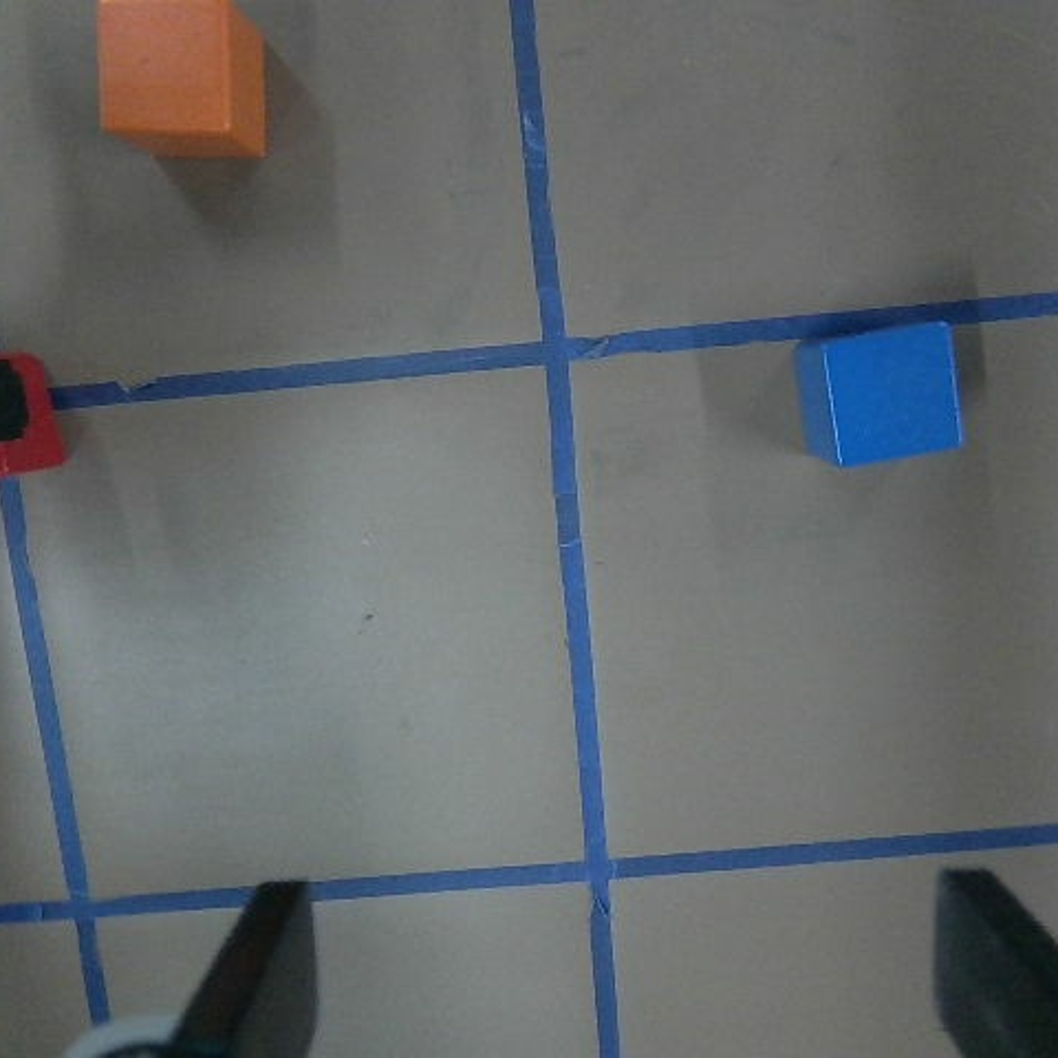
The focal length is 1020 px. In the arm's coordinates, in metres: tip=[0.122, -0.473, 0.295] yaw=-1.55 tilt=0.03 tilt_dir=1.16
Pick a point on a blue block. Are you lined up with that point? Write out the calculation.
Blue block: at (878, 391)
Where the gripper would land: (592, 606)
Error right in the image: about 0.111 m
Error up in the image: about 0.090 m
Image right, in the arm's axes = (cos(yaw), sin(yaw)) = (cos(-1.55), sin(-1.55)) = (0.021, -1.000)
Image up, in the arm's axes = (-sin(yaw), cos(yaw)) = (1.000, 0.021)
Move = error right * image right + error up * image up = 0.111 * (0.021, -1.000) + 0.090 * (1.000, 0.021) = (0.092, -0.109) m
New position = tip + move = (0.122, -0.473) + (0.092, -0.109) = (0.214, -0.582) m
Distance to move = sqrt(0.092^2 + (-0.109)^2) = 0.143 m
Lined up (within 0.02 m)? 0.143 >= 0.02, so no
